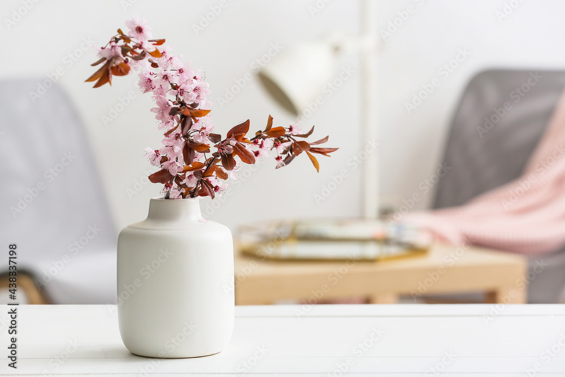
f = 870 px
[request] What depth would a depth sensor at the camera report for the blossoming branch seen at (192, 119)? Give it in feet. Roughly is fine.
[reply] 3
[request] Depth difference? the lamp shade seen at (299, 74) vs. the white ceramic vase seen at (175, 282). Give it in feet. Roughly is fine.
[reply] 4
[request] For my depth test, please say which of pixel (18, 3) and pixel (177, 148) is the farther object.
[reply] pixel (18, 3)
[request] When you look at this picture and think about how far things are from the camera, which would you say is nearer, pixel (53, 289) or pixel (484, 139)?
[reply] pixel (53, 289)
